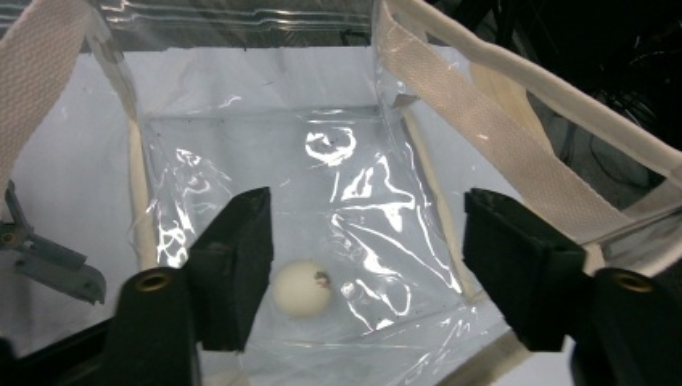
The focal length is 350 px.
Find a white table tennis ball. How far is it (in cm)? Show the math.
Position in the image: (301, 290)
Endpoints: (301, 261), (301, 317)
Size in the image = 317 - 261 = 56 px
Physical size ≈ 4.1 cm
Distance from the camera = focal length * physical size / size in the image = 350 * 4.1 / 56 = 25.6 cm
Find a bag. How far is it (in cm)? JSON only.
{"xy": [375, 129], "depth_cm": 33.5}
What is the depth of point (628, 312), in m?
0.06
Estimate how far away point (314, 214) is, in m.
0.29
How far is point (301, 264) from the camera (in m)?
0.27
